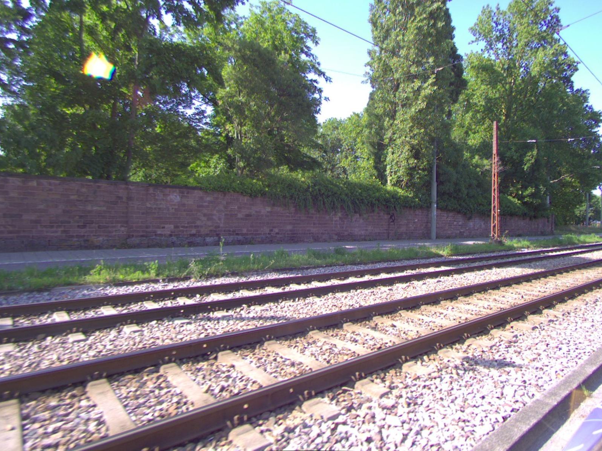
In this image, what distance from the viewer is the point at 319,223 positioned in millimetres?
19403

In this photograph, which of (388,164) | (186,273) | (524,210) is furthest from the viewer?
(524,210)

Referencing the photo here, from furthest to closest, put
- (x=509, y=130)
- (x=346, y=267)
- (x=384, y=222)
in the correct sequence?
(x=509, y=130), (x=384, y=222), (x=346, y=267)

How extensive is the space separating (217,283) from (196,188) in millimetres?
7656

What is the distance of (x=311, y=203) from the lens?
60.9ft

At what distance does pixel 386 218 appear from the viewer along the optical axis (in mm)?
22728

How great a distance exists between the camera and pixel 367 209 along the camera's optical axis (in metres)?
21.6

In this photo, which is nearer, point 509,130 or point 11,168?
point 11,168

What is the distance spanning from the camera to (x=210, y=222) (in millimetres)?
15557

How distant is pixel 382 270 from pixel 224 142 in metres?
24.3

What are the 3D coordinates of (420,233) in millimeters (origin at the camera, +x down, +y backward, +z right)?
(553, -25004, 8084)

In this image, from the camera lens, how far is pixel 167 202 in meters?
14.4

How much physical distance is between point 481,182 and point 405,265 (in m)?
23.1

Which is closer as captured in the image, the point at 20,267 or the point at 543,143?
the point at 20,267

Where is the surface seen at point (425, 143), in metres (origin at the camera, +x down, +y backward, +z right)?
(-4.75, -22.29, 7.50)

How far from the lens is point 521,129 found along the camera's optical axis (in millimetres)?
39115

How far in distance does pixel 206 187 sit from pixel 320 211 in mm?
6287

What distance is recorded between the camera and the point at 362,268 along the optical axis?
11212 millimetres

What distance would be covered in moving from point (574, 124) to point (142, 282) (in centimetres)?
4979

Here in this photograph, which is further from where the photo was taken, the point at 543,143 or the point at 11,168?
the point at 543,143

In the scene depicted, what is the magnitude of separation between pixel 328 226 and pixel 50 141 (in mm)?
12446

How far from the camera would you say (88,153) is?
12697mm

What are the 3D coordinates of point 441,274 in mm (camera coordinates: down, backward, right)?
(1246, -9847, 3731)
